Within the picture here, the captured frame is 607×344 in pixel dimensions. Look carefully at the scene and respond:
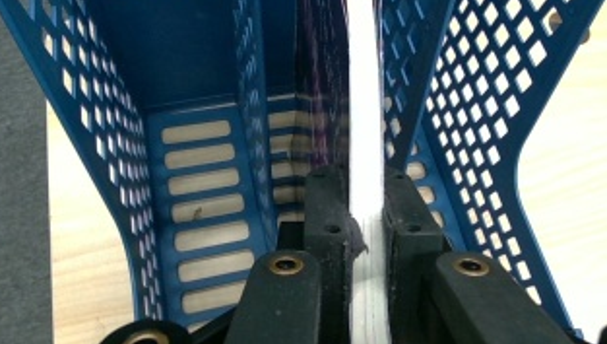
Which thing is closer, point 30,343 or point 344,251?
point 344,251

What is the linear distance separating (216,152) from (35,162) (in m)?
0.838

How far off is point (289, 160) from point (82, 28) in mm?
178

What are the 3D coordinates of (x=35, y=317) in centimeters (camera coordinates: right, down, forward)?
(-54.8, 29.9, 87.1)

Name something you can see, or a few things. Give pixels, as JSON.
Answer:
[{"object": "magazine", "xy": [336, 65]}]

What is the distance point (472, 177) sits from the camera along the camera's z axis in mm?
352

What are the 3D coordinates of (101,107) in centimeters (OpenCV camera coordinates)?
(-11.0, -3.5, 23.3)

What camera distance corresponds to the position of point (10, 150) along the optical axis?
3.317 ft

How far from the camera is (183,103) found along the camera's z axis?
1.240 ft

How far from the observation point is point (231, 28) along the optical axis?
311 mm

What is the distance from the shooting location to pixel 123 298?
12.62 inches

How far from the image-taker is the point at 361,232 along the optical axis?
0.285 feet

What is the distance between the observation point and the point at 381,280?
8.1 centimetres

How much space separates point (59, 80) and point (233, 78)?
0.649 feet

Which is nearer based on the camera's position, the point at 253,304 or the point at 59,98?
the point at 253,304

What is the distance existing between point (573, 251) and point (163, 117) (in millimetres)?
383

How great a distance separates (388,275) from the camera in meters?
0.083

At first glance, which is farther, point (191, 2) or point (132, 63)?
point (132, 63)
